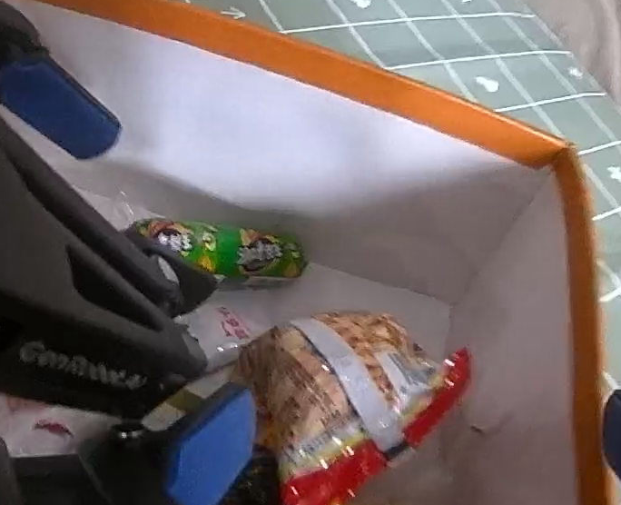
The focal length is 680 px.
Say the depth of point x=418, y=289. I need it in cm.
30.2 cm

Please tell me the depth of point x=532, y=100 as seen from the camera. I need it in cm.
43.1 cm

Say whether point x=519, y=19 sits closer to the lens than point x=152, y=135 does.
no

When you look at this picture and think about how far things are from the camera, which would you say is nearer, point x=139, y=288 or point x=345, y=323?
point x=139, y=288

